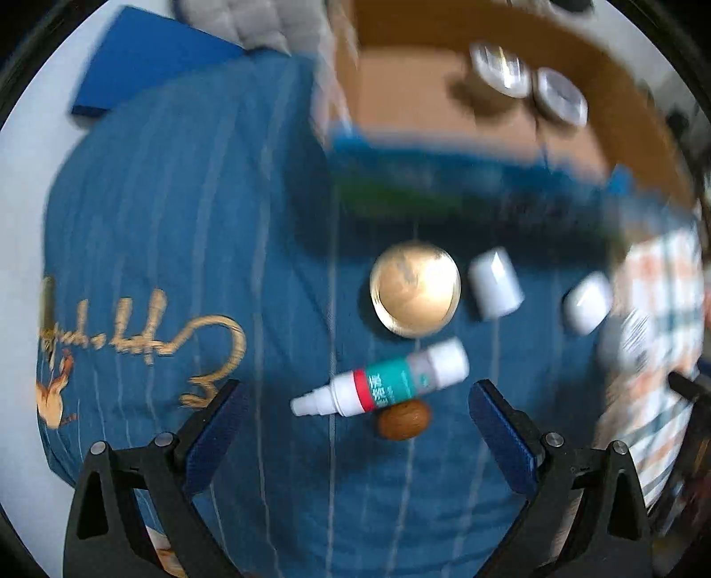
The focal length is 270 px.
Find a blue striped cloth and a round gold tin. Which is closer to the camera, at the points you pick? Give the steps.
Blue striped cloth: at (203, 247), depth ≈ 21.6 cm
Round gold tin: at (416, 283), depth ≈ 19.0 cm
Compare the depths: 19.0 < 21.6
Closer to the camera: round gold tin
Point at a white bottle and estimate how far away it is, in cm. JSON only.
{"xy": [440, 366], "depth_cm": 17.8}
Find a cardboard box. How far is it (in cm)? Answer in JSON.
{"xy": [396, 63], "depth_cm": 22.2}
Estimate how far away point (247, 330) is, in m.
0.209
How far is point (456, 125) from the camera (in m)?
0.211
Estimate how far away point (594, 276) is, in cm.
18.5
